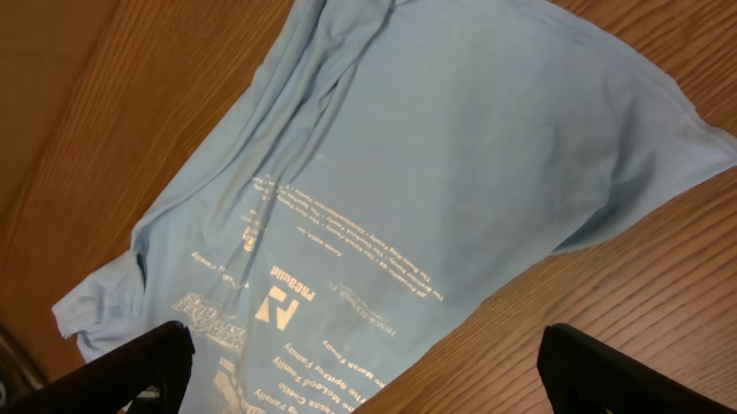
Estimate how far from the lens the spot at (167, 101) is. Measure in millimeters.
Roughly 418 millimeters.

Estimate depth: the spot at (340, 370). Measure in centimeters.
The depth is 41.2 centimeters.

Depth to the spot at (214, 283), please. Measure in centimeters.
Close to 44.2 centimeters.

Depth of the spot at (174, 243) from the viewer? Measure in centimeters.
44.9 centimeters from the camera.

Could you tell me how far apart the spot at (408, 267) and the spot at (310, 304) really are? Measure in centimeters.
12.0 centimeters or so.

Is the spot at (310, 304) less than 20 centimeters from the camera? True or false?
False.

